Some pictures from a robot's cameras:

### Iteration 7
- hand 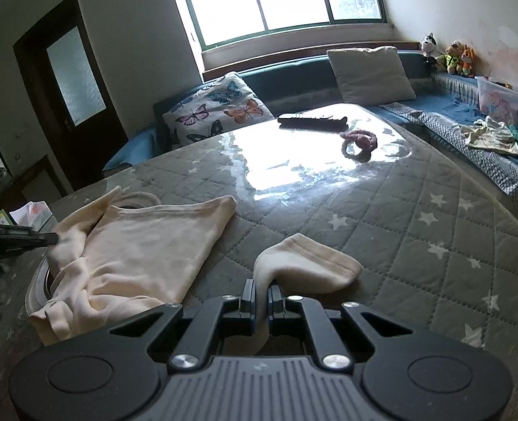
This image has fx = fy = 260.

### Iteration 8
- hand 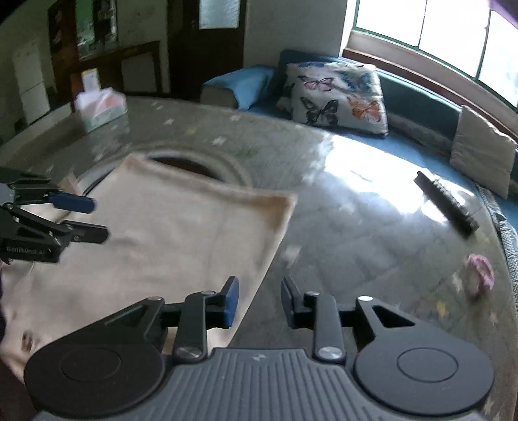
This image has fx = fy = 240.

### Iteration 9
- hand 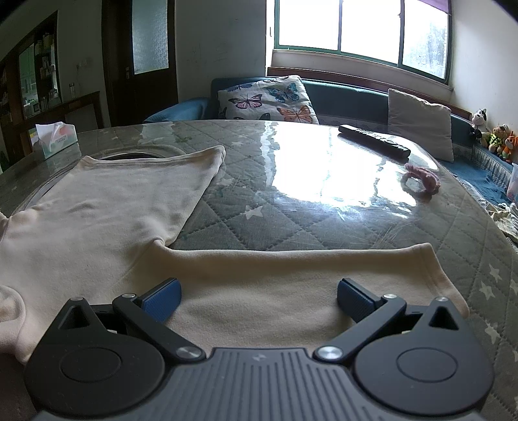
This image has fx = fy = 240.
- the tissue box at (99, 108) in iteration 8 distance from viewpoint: 44.3 centimetres.
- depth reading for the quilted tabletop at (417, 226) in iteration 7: 23.4 centimetres.

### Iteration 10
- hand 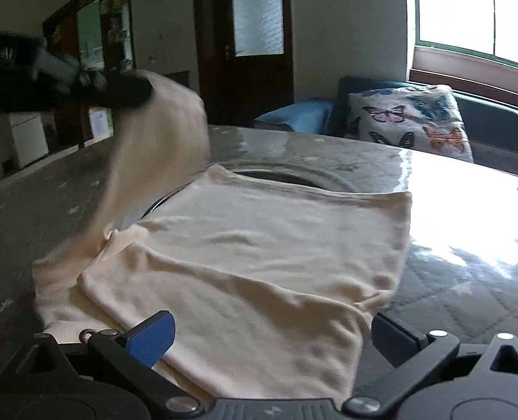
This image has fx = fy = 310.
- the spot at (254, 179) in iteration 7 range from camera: 39.8 centimetres.
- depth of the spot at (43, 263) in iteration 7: 38.8 centimetres.
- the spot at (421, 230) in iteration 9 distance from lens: 21.6 centimetres.
